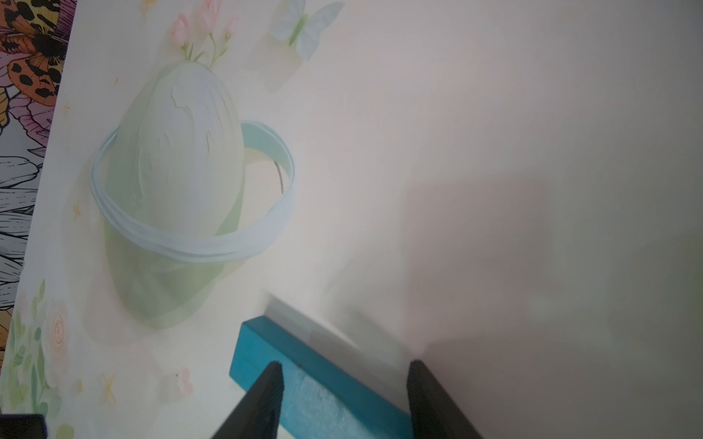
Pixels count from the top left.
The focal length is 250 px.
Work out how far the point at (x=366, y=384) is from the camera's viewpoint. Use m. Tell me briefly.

The point at (x=366, y=384) sits 0.108 metres from the camera.

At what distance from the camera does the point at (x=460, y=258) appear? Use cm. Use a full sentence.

From the viewpoint of this photo, the point at (x=460, y=258) is 9.5 centimetres away.

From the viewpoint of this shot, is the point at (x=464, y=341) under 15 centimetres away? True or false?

True

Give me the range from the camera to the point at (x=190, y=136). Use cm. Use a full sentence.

The distance between the lens and the point at (x=190, y=136) is 18.4 centimetres.

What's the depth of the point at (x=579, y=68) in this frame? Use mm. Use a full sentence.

In camera coordinates, the point at (x=579, y=68) has a depth of 82 millimetres.

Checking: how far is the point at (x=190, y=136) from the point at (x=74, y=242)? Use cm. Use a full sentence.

In the real scene, the point at (x=190, y=136) and the point at (x=74, y=242) are separated by 22.1 centimetres, point to point.

